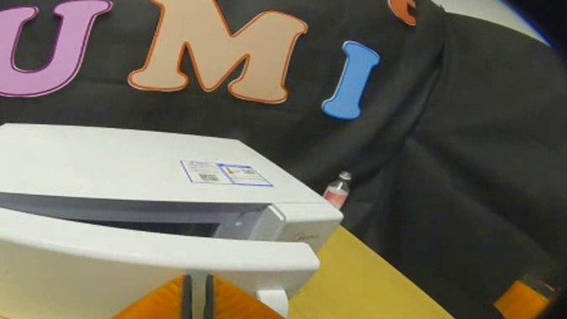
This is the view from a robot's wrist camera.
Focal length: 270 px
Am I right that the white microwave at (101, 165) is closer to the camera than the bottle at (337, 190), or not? Yes
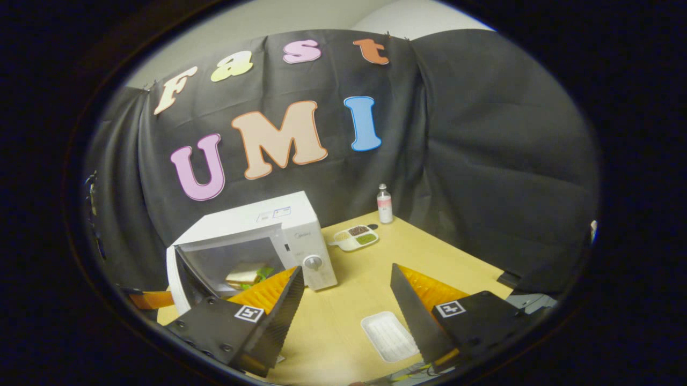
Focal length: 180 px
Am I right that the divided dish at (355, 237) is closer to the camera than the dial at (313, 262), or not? No
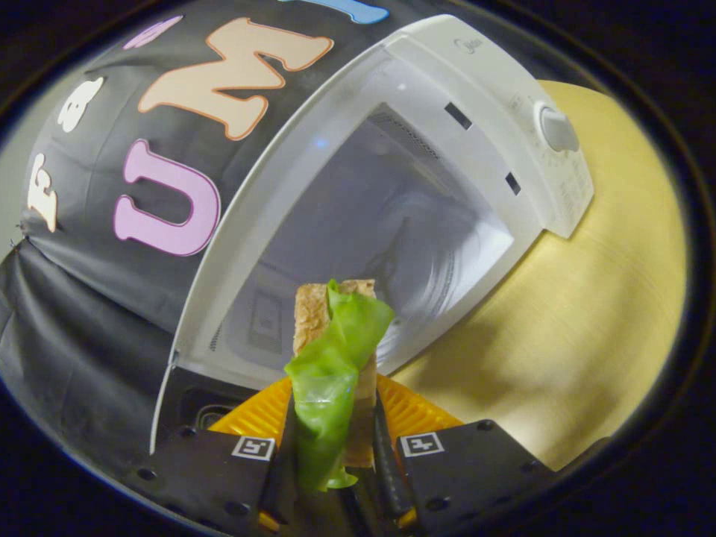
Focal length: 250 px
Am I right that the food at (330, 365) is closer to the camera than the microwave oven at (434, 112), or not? Yes
